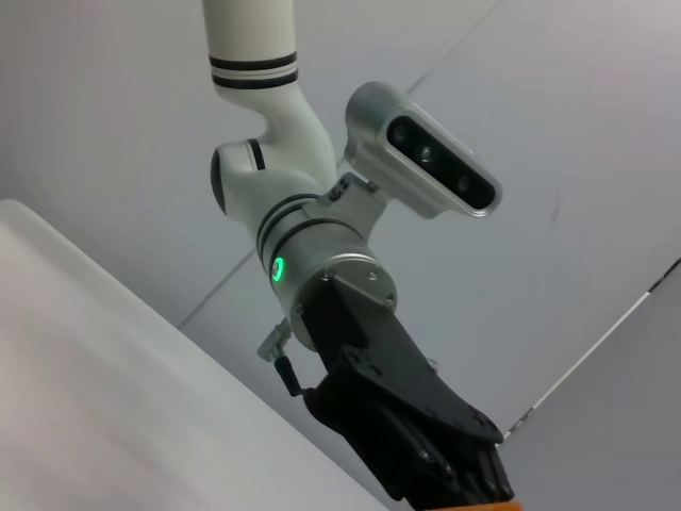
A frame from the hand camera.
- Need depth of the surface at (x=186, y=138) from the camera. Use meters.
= 0.765
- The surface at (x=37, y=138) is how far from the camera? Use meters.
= 0.738
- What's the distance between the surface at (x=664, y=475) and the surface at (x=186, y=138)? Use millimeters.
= 656
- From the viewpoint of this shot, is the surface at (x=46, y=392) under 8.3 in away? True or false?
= false
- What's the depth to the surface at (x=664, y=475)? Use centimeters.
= 70.6
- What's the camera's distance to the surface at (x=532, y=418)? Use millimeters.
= 910
